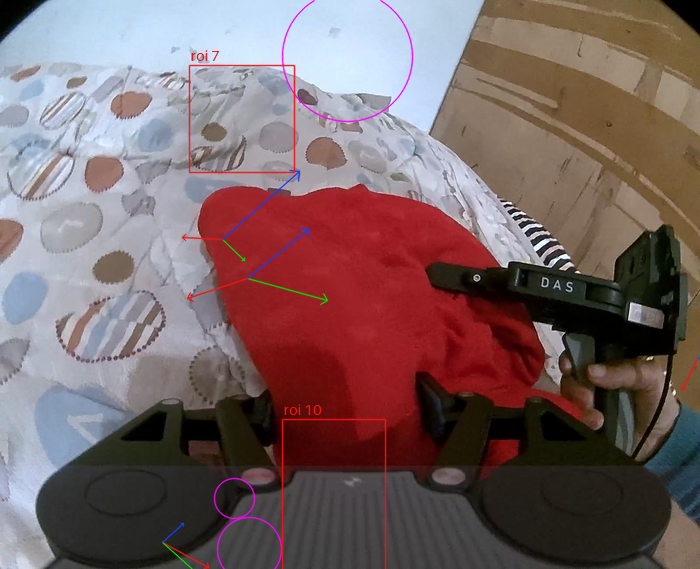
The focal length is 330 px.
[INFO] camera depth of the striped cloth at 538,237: 0.675 metres
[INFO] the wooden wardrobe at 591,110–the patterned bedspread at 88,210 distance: 1.208 metres
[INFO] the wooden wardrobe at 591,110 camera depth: 0.670 metres
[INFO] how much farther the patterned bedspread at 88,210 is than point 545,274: 0.059 metres
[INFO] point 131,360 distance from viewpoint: 0.164 metres
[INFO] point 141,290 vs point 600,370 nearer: Point 600,370
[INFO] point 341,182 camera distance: 0.394 metres
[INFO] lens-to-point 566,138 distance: 0.783 metres
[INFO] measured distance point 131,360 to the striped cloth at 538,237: 0.796 metres
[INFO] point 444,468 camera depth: 0.061 metres
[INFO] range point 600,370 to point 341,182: 0.352 metres
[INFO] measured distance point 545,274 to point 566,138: 0.991 metres
